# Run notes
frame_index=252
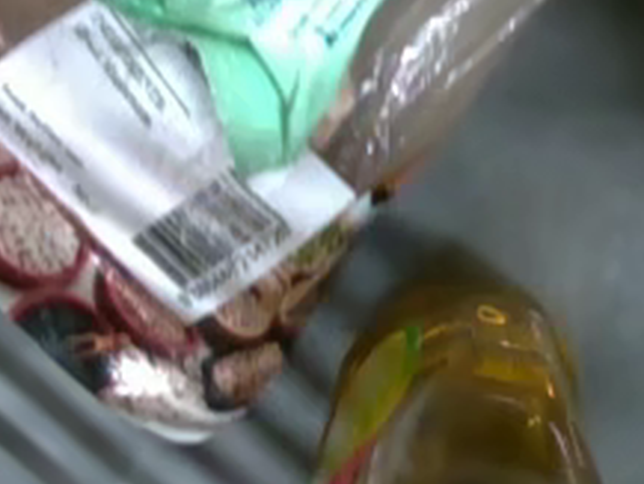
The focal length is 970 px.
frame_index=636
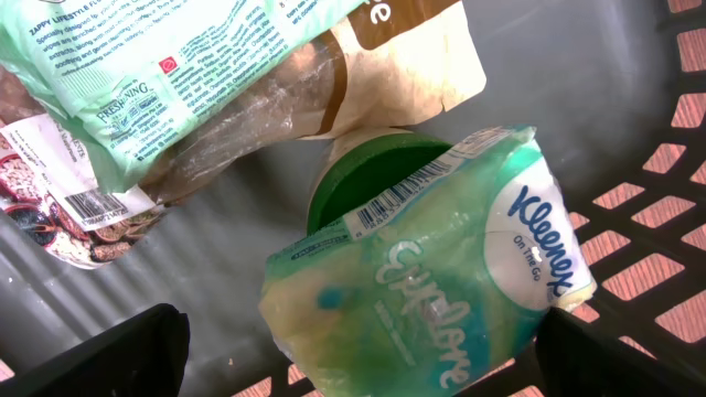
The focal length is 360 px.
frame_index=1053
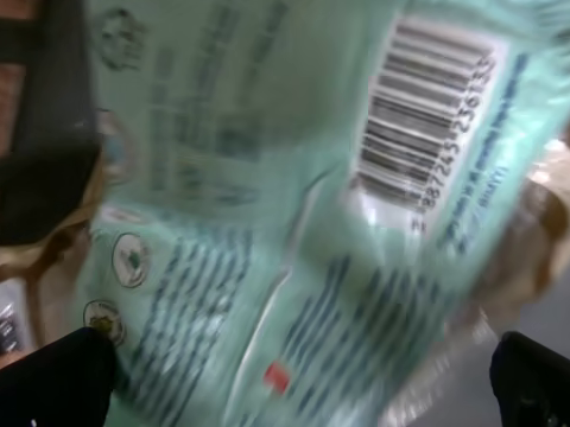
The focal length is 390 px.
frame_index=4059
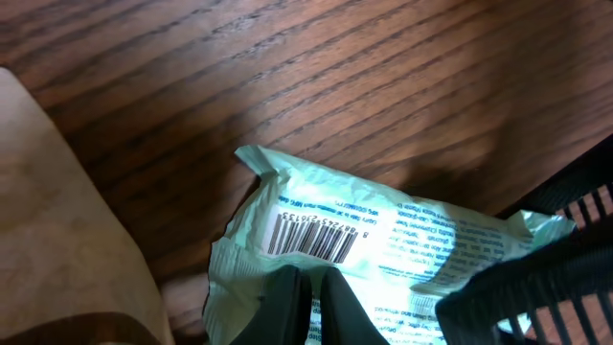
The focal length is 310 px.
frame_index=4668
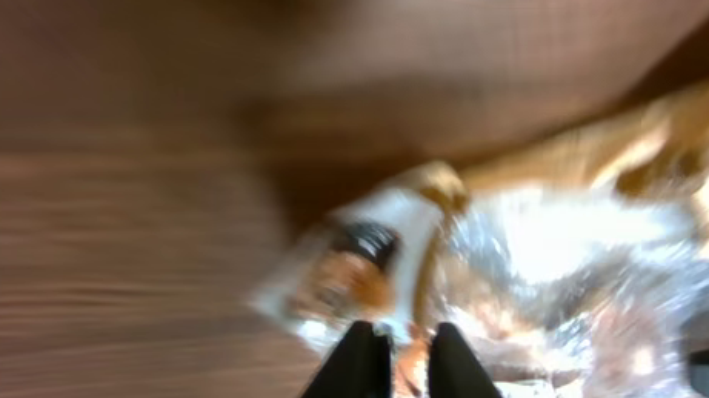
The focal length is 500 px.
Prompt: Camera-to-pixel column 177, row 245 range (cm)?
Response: around 16.2 cm

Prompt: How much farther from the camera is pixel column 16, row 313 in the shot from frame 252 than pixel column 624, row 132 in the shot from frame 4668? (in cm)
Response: 3.2 cm

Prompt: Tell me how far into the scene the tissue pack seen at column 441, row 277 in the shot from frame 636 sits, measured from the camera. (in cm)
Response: around 8.1 cm

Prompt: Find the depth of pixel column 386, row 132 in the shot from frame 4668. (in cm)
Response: around 14.2 cm

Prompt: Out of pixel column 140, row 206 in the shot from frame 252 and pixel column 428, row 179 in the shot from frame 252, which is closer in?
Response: pixel column 140, row 206 in the shot from frame 252

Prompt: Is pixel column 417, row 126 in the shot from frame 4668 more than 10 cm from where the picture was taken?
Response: yes

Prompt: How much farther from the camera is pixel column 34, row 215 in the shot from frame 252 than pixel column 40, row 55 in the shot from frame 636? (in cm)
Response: 5.2 cm

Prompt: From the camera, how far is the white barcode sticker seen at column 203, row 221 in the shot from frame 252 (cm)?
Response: around 15.4 cm

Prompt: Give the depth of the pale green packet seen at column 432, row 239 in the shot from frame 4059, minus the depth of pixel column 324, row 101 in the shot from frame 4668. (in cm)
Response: -4.2 cm

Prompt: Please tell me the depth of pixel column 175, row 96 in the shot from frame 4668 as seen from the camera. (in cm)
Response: around 13.6 cm

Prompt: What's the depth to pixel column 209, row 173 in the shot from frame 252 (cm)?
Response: around 14.9 cm

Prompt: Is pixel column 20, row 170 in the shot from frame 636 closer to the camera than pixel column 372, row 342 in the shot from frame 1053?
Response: no

